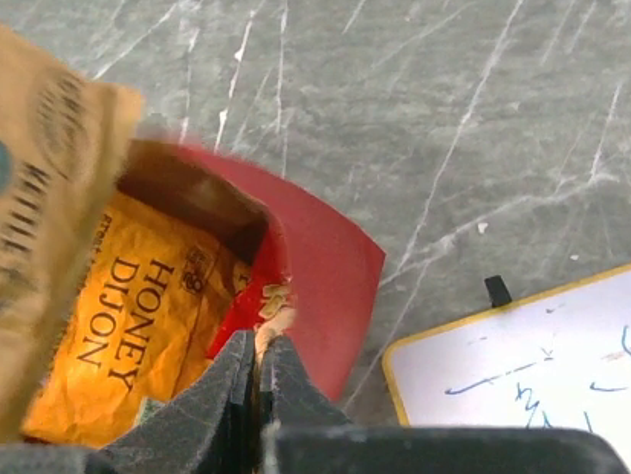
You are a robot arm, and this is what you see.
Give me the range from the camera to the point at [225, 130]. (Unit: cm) Roughly 60.1 cm from the viewpoint.
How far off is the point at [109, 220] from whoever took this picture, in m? 0.392 m, roughly.
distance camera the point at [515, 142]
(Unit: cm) 54.1 cm from the camera.
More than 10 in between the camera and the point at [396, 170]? Yes
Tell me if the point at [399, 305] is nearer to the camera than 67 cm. Yes
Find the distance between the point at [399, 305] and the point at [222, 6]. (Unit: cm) Estimated: 38.2 cm.
